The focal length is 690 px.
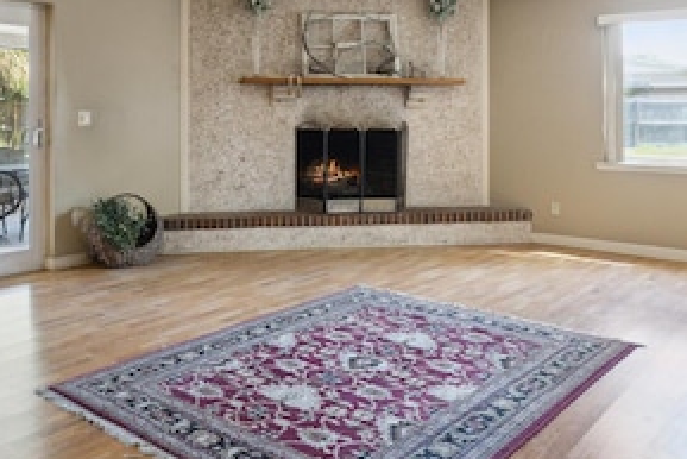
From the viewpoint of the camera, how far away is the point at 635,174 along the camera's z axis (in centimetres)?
642

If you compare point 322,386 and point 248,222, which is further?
point 248,222

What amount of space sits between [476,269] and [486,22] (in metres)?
2.64

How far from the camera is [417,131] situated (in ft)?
22.5

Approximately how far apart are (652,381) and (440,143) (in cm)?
375

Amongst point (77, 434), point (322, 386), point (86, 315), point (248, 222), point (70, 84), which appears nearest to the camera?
point (77, 434)

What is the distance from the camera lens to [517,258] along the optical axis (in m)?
6.23

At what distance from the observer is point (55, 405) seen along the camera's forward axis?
2891 millimetres

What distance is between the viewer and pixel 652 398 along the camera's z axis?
335 cm

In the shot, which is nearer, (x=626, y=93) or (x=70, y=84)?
(x=70, y=84)

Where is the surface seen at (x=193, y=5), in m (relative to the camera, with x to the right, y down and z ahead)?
(-1.38, -2.06, 5.97)

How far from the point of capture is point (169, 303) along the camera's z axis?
4.48 meters

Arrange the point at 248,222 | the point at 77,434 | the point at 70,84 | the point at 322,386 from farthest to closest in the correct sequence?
the point at 248,222 > the point at 70,84 > the point at 322,386 > the point at 77,434

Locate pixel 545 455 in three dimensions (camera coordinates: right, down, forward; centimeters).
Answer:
(70, 79, 278)

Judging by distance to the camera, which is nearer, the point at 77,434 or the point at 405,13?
the point at 77,434

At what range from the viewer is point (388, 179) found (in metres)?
6.78

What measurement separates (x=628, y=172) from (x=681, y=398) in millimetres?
3472

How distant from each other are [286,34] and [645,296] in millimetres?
3598

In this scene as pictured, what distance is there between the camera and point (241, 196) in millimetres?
6459

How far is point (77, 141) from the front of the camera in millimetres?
5290

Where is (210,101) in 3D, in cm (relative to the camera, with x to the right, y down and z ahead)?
(-125, -120, 618)

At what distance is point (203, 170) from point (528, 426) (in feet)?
13.4

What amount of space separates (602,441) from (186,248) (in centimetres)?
393
